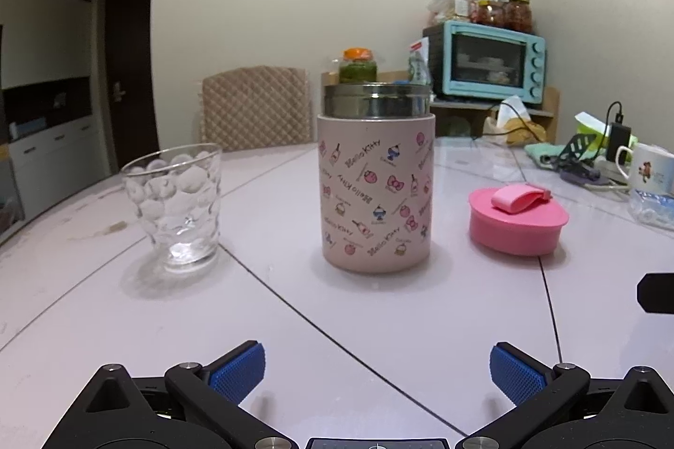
**Does the pink patterned flask at column 375, row 192 fit in 5.1 centimeters of space side to side?
1. No
2. Yes**
1

**please estimate depth for the pink patterned flask at column 375, row 192
1. 11.7 centimeters
2. 22.3 centimeters**
2

**Roughly how far is the pale table at column 328, row 324 from the pink patterned flask at column 375, row 192 in the actual scene?
1. 15.6 centimeters
2. 8.7 centimeters**
2

